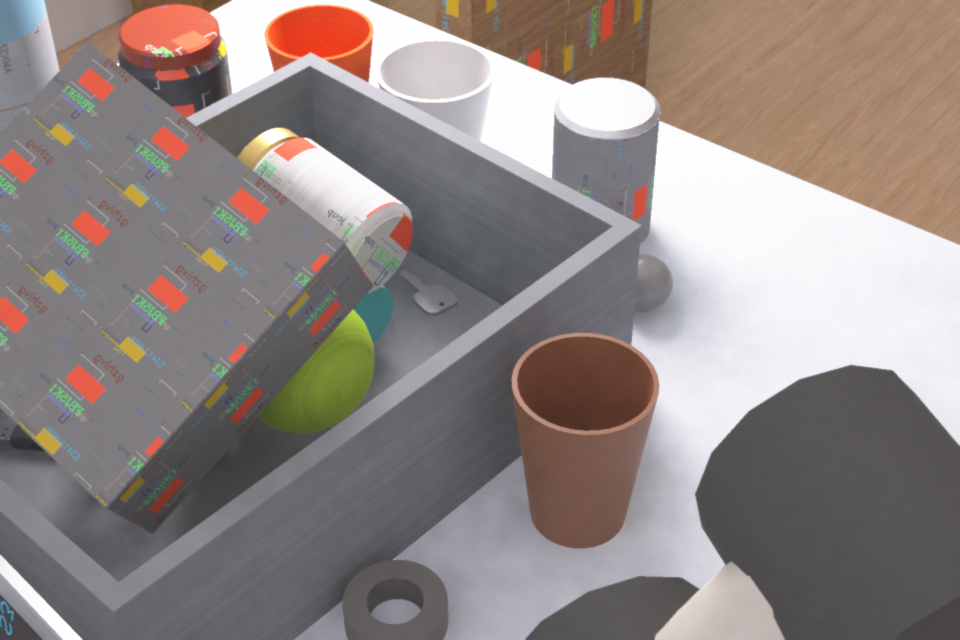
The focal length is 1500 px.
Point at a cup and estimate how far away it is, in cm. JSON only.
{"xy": [579, 462], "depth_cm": 82.4}
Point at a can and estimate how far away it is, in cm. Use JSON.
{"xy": [608, 145], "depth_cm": 102.3}
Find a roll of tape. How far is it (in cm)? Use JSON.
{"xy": [392, 587], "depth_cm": 85.1}
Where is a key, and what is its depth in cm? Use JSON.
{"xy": [430, 296], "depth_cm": 105.0}
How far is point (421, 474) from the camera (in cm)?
86.1
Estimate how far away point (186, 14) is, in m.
1.151
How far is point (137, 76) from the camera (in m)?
1.122
